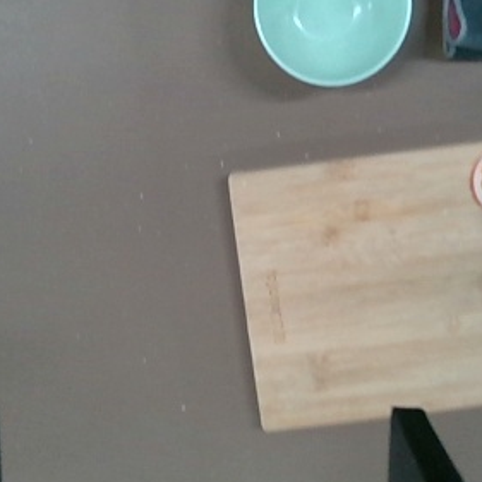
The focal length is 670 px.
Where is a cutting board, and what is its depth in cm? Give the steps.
Pixel: (383, 299)
Opposite edges: (420, 150), (451, 409)
Size in pixels = √((451 - 420)² + (409 - 150)²) = 261 px
Actual size ≈ 23.9 cm
Depth = focal length · actual size / size in pixels = 670 · 23.9 / 261 = 61.4 cm
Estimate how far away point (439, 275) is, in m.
0.578
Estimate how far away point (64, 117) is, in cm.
57.2
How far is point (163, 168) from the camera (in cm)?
57.8
